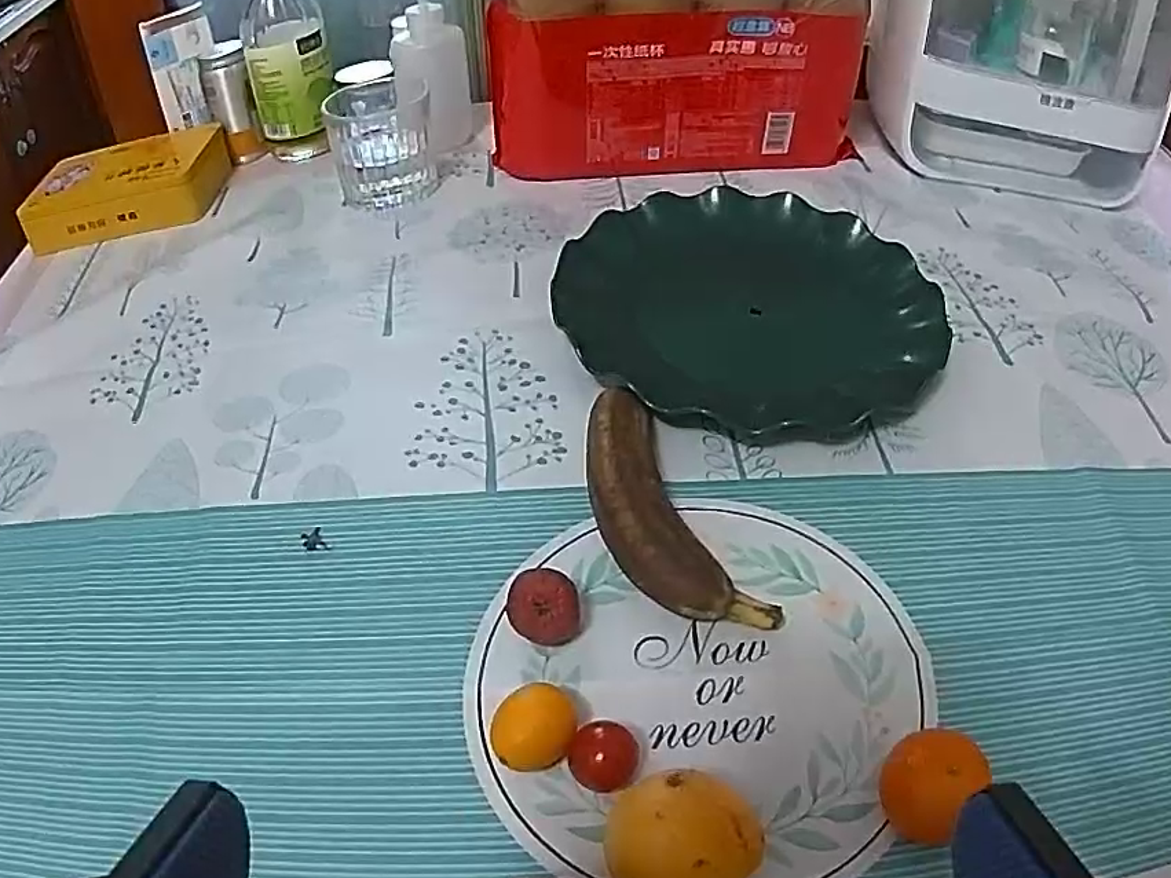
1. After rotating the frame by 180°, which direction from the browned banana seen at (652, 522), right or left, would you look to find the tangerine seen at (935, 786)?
left
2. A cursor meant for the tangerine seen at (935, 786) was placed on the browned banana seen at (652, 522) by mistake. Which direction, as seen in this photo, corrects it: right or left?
right
